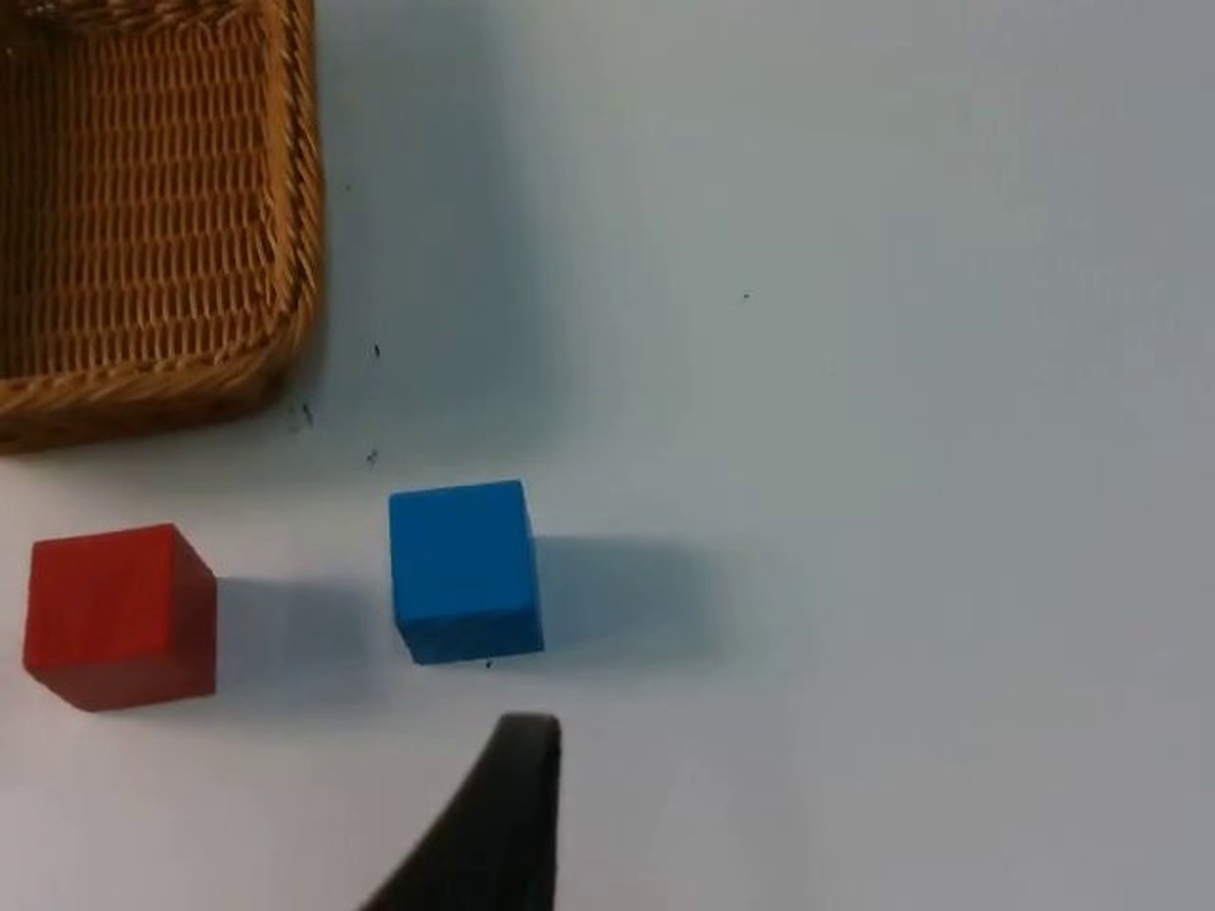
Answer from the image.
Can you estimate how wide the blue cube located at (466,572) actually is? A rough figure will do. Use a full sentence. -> Measured across, the blue cube located at (466,572) comes to 50 mm.
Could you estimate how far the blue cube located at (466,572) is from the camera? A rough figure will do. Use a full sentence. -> In this image, the depth of the blue cube located at (466,572) is roughly 407 mm.
